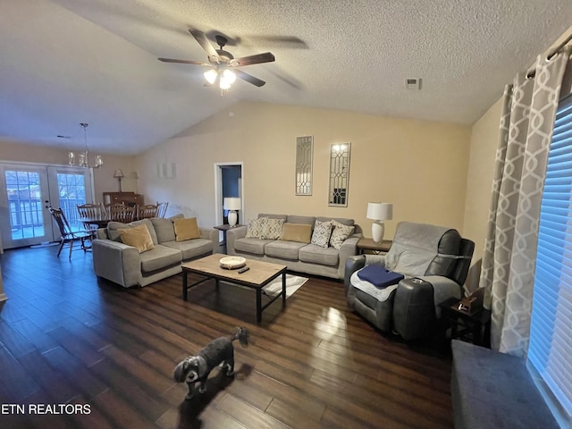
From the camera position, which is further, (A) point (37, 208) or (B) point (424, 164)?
(A) point (37, 208)

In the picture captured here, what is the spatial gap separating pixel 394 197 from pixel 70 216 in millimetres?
7524

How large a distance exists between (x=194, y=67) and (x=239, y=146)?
1870mm

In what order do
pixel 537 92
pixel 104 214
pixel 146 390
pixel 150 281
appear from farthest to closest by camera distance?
pixel 104 214 → pixel 150 281 → pixel 146 390 → pixel 537 92

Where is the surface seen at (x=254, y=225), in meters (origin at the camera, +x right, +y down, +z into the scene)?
(-0.61, 0.21, 4.54)

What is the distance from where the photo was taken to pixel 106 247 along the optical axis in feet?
10.7

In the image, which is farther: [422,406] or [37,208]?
[37,208]

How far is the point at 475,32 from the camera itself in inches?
59.7

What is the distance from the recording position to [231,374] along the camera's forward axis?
1784 millimetres

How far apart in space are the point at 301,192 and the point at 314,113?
1.46 metres

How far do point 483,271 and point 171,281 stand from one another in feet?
12.2

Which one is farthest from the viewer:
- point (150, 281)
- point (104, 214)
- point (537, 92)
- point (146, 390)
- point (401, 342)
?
point (104, 214)

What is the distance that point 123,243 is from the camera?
134 inches

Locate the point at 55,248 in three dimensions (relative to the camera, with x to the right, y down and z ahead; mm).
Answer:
(-5167, 752, 5348)

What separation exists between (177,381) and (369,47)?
279 centimetres

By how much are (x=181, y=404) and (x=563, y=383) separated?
2.14 meters

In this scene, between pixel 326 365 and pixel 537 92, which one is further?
pixel 326 365

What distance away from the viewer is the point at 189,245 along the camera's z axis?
3998mm

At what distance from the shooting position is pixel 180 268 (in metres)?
3.80

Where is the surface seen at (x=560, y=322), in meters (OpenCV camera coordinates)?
(1.49, 0.58, 1.29)

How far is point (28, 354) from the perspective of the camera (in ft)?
6.44

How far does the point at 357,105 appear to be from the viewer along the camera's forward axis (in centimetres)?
355

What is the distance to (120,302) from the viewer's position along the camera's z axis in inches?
112
